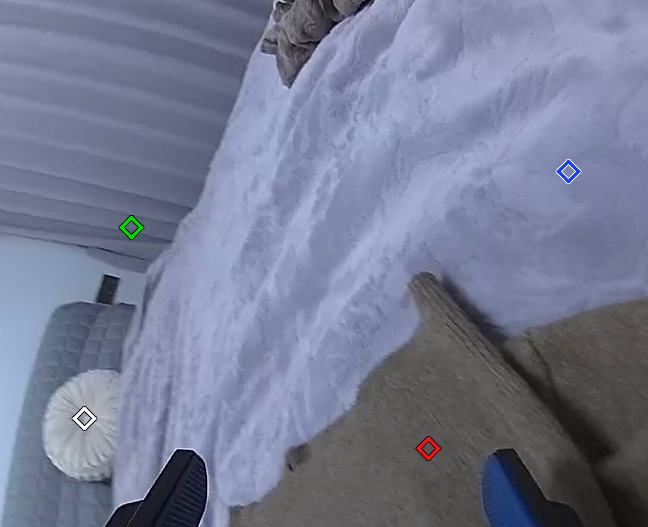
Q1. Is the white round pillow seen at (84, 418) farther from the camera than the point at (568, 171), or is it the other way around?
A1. white round pillow seen at (84, 418)

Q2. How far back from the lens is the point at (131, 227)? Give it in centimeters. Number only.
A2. 212.7

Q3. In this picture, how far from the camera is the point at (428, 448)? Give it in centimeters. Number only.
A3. 17.5

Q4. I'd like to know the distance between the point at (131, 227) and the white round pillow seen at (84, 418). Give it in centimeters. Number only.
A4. 105.5

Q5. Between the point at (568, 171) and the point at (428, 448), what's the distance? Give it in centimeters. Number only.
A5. 11.5

